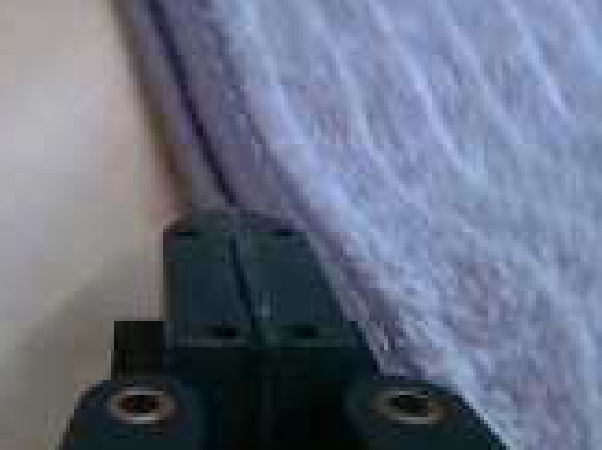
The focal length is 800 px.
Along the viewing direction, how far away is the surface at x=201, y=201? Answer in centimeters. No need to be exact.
12

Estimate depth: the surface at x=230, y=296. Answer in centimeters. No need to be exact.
9

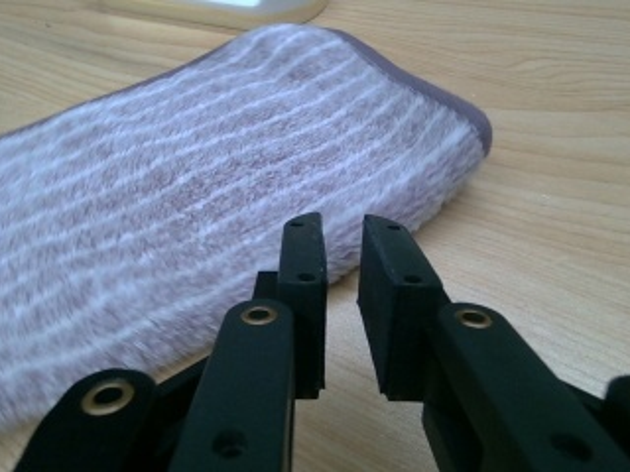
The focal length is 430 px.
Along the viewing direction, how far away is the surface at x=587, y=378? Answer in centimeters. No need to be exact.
12

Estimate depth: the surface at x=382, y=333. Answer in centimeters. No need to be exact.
8

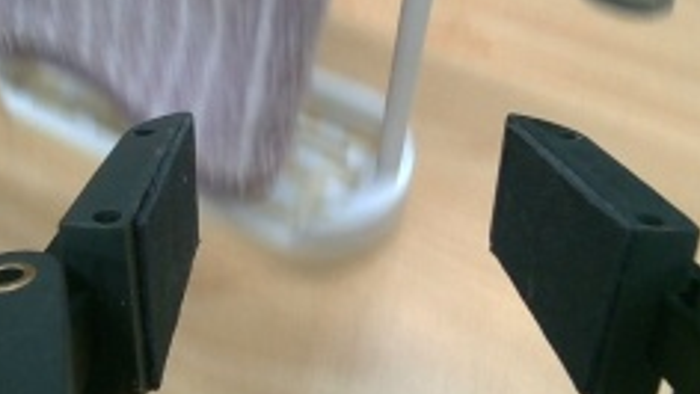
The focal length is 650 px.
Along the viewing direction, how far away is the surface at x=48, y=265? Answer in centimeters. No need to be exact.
7

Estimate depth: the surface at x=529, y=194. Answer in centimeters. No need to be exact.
10

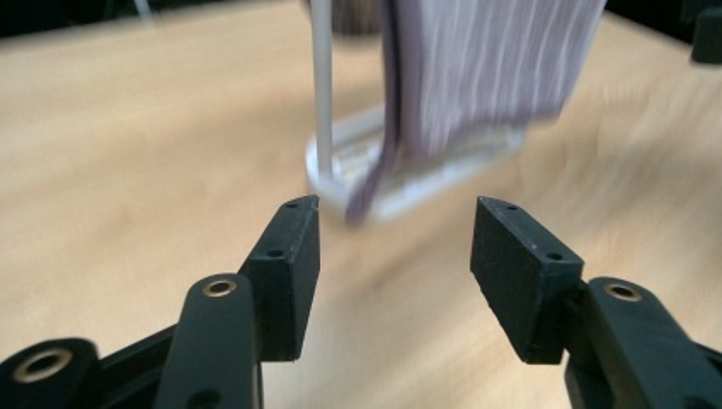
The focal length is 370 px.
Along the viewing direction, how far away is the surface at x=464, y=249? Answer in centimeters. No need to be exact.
20

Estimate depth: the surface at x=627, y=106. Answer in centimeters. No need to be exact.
31

